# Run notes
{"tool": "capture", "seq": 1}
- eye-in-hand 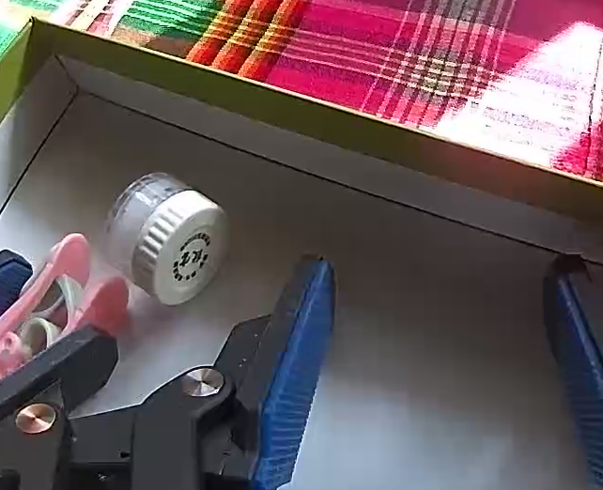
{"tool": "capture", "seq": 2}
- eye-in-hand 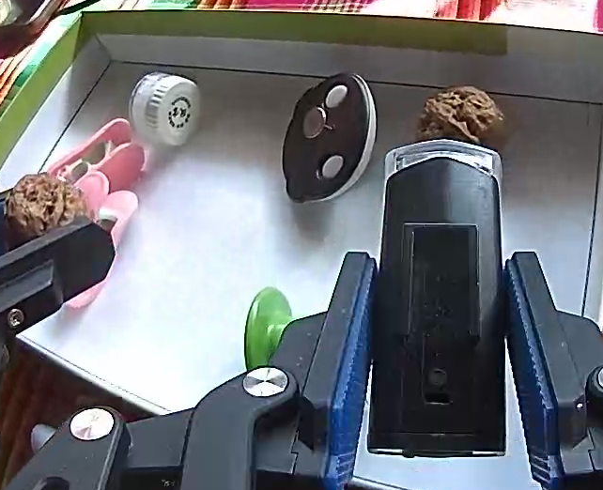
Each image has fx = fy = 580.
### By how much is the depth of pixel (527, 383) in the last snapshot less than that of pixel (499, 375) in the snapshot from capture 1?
3.8 centimetres.

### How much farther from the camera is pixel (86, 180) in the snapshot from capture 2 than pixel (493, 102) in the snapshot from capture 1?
5.4 centimetres.

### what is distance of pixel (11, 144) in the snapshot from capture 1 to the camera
Roughly 16.2 centimetres.

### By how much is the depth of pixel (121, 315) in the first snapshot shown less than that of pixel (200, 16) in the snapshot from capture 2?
7.8 centimetres.

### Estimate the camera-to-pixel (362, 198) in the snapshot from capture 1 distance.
Roughly 14.4 centimetres.

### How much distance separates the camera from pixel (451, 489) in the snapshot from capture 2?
Roughly 14.4 centimetres.

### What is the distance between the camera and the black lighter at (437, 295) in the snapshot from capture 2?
Roughly 10.5 centimetres.

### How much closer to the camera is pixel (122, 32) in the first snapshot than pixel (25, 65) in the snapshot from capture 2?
12.5 centimetres.

